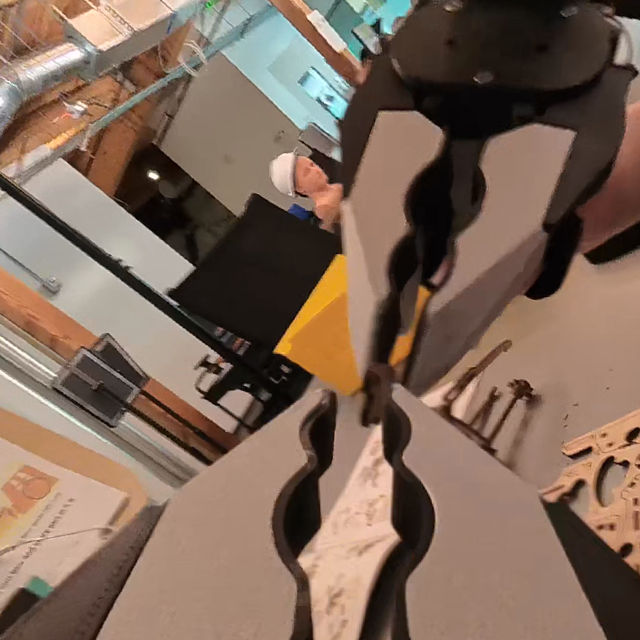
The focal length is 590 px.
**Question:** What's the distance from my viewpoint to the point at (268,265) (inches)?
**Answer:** Maybe 53.1 inches.

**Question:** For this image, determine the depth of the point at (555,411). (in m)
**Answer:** That's 0.333 meters.

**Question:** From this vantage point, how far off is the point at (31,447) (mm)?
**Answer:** That's 548 millimeters.

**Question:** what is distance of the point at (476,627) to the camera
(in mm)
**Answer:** Looks like 66 millimeters.

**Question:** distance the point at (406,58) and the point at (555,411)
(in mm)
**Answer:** 210 millimeters

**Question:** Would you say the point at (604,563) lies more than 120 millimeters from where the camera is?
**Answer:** no

